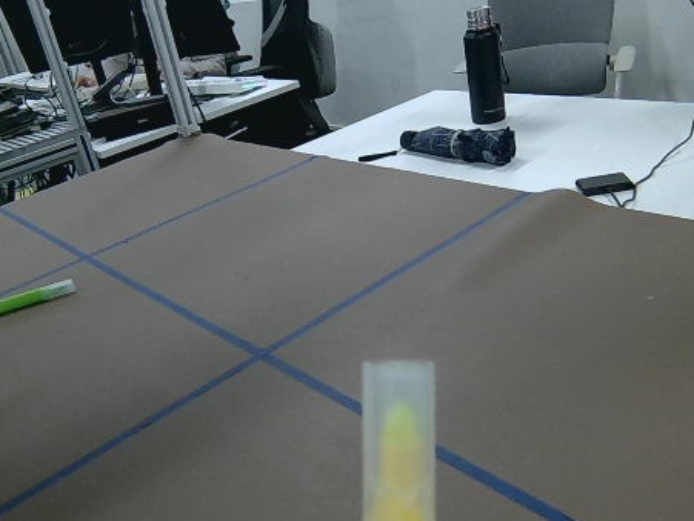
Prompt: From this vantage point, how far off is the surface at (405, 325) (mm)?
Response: 626mm

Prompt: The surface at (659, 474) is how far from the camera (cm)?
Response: 42cm

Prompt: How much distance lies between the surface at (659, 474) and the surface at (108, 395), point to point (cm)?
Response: 43cm

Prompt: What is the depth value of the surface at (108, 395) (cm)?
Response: 61cm

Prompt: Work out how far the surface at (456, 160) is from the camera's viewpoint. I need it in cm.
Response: 129cm

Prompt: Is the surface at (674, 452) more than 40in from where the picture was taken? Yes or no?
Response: No

